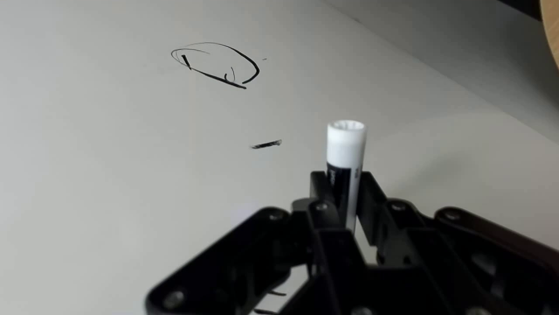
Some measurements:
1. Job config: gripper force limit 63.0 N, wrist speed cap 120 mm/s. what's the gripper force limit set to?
63.0 N
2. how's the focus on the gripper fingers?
A bit soft and blurry
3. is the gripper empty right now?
No, it's holding something
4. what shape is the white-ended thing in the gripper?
It's a slim cylinder with a flat round end.
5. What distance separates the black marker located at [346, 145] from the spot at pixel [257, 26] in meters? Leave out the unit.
0.37
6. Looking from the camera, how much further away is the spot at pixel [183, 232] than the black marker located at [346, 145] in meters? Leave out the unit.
0.08
